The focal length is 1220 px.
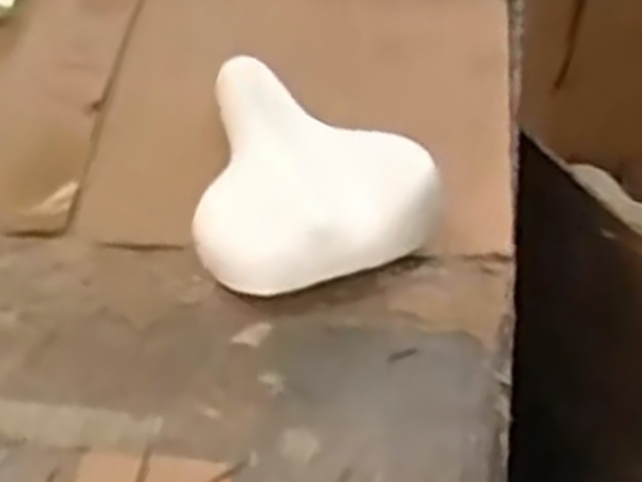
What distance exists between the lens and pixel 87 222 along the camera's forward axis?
1.00m

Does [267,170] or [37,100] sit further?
[37,100]

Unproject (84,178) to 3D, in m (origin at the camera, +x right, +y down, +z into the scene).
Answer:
(-0.199, -0.052, 1.028)

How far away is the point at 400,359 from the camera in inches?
34.32

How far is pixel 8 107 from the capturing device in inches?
43.64

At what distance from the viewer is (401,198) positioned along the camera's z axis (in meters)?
0.92

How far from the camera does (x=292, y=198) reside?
0.92m

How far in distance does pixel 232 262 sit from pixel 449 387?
0.19 m

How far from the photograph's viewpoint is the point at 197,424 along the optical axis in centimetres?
83.7

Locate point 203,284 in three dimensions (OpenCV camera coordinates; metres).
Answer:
(-0.088, 0.033, 0.915)

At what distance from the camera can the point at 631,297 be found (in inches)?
46.96

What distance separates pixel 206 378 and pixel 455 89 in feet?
1.23

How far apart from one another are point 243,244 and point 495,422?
0.23 metres

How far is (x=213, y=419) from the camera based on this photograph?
84.0 cm

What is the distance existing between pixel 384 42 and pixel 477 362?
34.0 centimetres

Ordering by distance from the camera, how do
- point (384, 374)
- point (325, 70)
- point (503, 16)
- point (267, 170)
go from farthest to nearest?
point (503, 16), point (325, 70), point (267, 170), point (384, 374)

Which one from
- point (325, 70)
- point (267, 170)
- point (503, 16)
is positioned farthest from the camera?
point (503, 16)

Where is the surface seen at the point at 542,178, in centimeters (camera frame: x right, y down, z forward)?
(20.8, -5.8, 115.5)

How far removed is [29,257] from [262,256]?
0.20 m

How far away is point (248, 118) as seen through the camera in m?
1.02

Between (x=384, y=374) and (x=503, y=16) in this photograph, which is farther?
(x=503, y=16)

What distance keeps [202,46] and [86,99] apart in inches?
4.47
